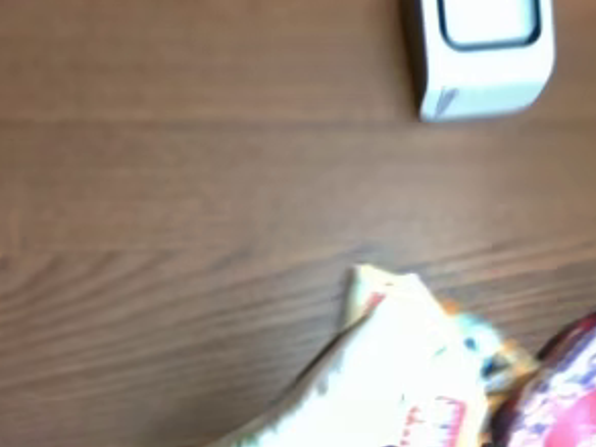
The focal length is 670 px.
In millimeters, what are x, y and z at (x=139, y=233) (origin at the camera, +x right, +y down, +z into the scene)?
(-99, 7, 455)

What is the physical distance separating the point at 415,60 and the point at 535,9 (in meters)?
0.089

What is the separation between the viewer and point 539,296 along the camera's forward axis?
45.6cm

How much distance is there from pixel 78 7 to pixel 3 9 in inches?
1.80

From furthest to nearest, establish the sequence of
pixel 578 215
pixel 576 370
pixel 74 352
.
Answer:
pixel 578 215 > pixel 74 352 > pixel 576 370

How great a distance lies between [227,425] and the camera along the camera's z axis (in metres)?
0.432

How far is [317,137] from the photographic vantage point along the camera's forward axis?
474 millimetres

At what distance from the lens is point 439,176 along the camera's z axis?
47.2 cm

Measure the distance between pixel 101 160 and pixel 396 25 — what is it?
0.228 meters

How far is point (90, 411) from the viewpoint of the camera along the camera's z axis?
431 mm

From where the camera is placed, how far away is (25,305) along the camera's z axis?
44.4 centimetres

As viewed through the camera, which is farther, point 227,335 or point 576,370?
point 227,335

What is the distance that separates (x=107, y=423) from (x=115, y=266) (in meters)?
0.097

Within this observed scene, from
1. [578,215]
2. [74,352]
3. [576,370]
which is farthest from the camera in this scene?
[578,215]

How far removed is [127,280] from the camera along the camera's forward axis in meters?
0.449

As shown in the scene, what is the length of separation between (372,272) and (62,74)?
0.794 feet

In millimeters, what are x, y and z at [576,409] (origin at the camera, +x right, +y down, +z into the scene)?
(172, 116, 385)

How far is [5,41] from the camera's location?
1.573ft

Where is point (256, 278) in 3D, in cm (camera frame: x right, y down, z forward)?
(-2.5, 3.7, 45.2)

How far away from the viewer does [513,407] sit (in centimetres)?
39.3

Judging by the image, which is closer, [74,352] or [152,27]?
[74,352]

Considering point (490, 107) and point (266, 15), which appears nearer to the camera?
point (490, 107)
